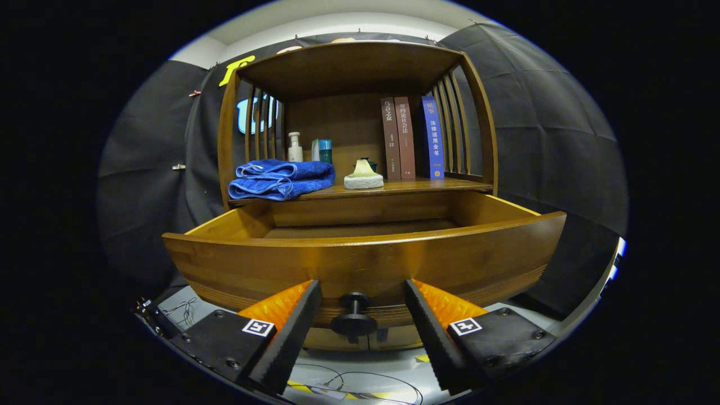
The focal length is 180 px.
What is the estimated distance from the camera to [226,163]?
28.7 centimetres

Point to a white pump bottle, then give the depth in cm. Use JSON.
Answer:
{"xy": [295, 148], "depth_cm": 48.1}

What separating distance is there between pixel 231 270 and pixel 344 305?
0.122 m

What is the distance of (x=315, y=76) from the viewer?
1.210 feet

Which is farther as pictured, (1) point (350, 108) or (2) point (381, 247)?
(1) point (350, 108)

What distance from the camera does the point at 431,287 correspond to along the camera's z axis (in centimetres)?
12.0

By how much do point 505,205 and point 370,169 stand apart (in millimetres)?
245

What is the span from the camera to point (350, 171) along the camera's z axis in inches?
24.32

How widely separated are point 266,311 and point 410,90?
0.740 m

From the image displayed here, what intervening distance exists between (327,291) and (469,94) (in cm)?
119.7

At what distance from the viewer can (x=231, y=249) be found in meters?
0.137

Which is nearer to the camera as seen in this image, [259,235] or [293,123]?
[259,235]

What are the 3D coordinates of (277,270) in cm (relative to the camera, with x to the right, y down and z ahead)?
(-7.6, 6.0, 14.0)

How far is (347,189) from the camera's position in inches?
12.94

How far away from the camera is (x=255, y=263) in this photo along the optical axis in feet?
0.457

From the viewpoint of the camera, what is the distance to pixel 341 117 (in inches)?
22.27

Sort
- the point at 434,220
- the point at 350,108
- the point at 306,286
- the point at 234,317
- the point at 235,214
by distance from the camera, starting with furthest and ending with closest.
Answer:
the point at 350,108
the point at 434,220
the point at 235,214
the point at 306,286
the point at 234,317

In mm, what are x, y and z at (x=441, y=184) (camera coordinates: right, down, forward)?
(148, -58, 333)

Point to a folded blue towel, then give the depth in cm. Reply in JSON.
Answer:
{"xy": [281, 178], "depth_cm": 26.6}

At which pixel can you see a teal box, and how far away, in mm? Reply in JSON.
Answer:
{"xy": [322, 151], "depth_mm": 483}
